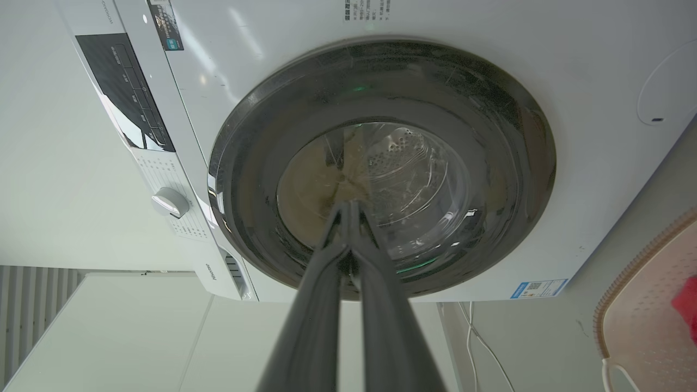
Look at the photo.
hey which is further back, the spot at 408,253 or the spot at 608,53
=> spot at 408,253
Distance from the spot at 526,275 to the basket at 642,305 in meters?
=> 0.199
